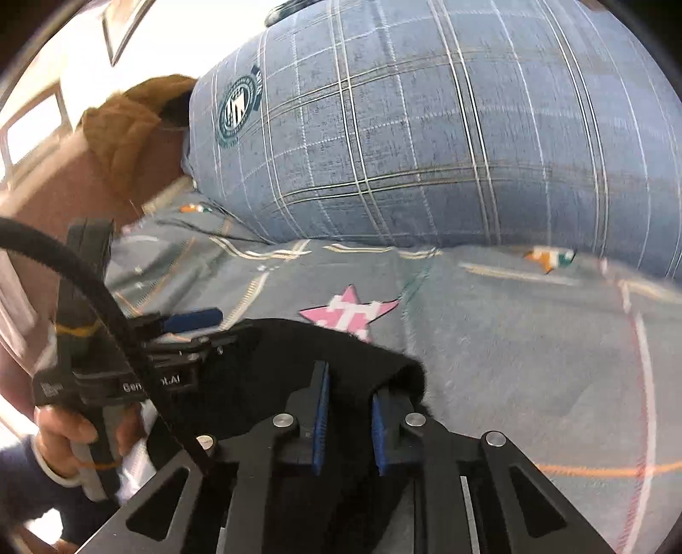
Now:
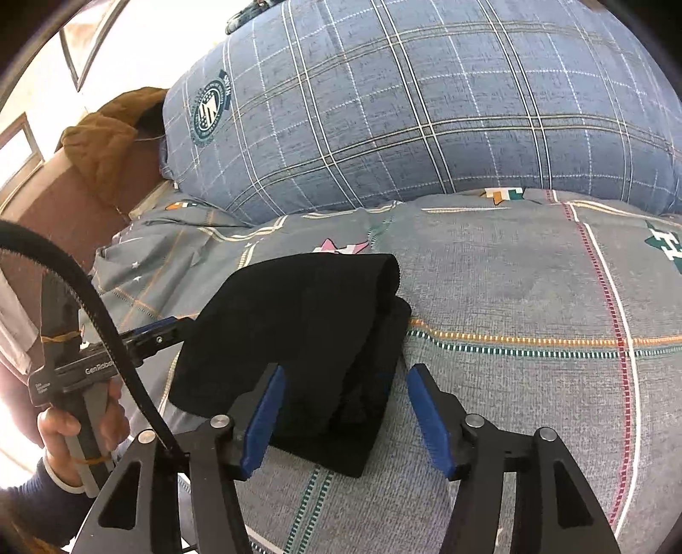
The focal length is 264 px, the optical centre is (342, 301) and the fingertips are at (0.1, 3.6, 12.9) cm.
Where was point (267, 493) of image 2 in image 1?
out of view
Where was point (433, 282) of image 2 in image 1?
[468, 377]
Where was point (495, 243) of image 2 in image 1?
[541, 334]
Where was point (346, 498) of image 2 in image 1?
out of view
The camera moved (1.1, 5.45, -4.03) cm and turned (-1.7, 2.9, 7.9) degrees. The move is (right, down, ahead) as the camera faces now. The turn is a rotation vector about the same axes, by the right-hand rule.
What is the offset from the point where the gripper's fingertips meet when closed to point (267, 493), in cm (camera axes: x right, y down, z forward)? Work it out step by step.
Same point in image 1: out of view, so can't triangulate
Estimated depth ≈ 14.7 cm
Right of the camera ≈ -5.4 cm
Down from the camera ≈ 13.8 cm
Offset = (right, down, depth) - fingertips = (-5.4, 13.8, 14.7) - (0.1, 3.6, 12.9) = (-5.5, 10.2, 1.8) cm
Between the fingers? no
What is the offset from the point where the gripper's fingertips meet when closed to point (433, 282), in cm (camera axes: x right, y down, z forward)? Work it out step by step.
Same point in image 1: (468, 377)
Lens distortion: too large to triangulate
Estimated depth ≈ 21.5 cm
Right of the camera ≈ 7.7 cm
Down from the camera ≈ -1.6 cm
Offset = (right, down, depth) - fingertips = (7.7, -1.6, 21.5) - (0.1, 3.6, 12.9) = (7.6, -5.2, 8.6) cm
Between the fingers? no
